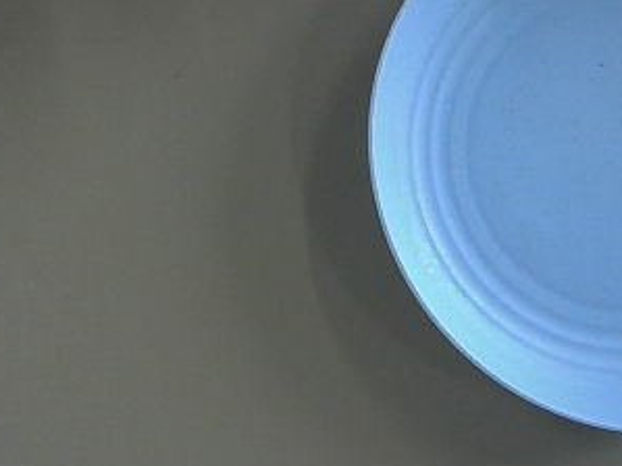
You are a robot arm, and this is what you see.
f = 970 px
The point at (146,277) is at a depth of 39.3 cm.
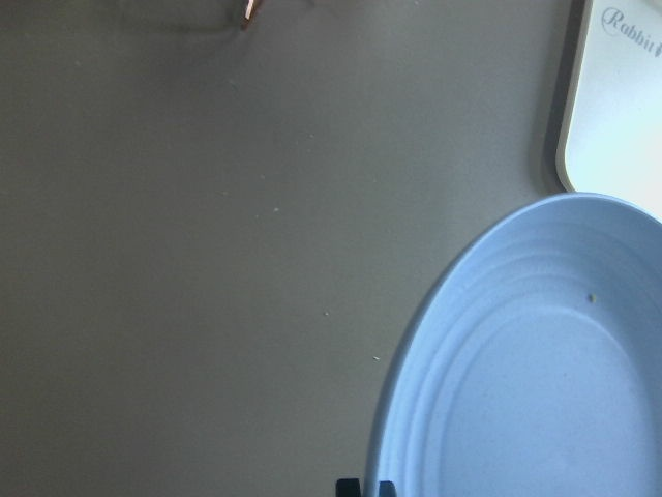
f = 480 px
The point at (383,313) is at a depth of 32.5 cm.
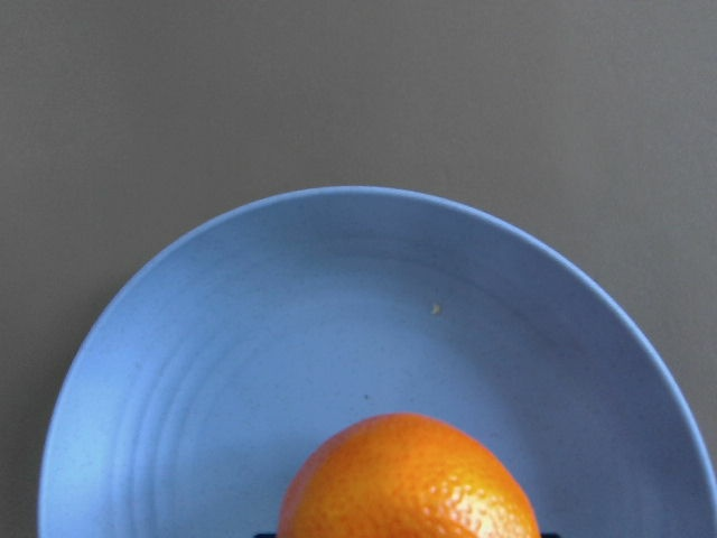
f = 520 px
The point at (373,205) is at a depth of 18.0 cm.
